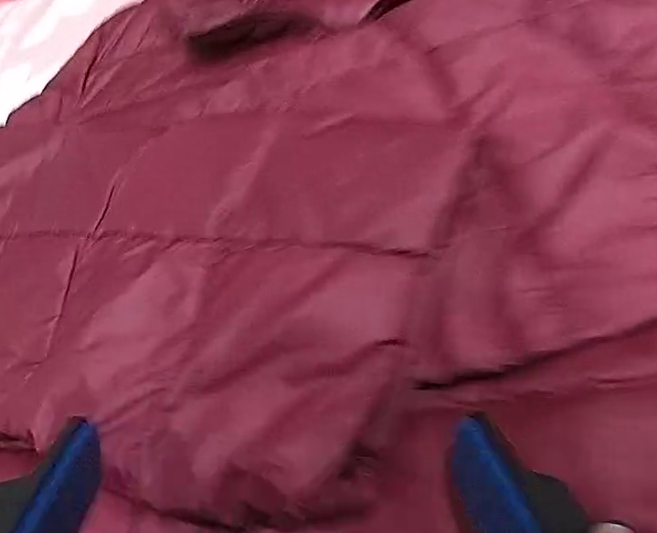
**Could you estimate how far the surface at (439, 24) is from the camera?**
0.206 m

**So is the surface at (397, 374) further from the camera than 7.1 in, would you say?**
no

